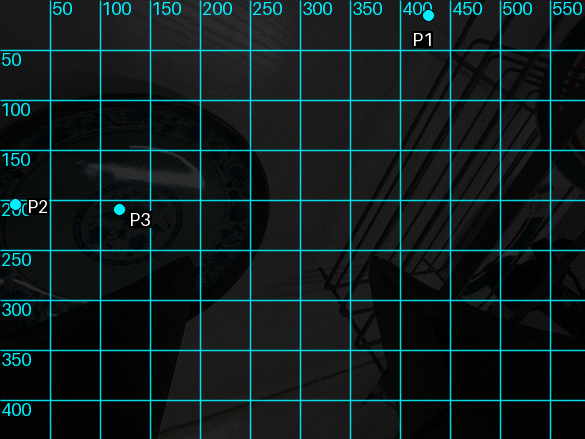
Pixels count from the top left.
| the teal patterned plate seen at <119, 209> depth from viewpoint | 17.9 centimetres |
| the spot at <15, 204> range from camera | 15.0 centimetres |
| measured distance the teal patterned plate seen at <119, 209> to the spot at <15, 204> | 4.2 centimetres |
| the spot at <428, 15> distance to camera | 22.3 centimetres |
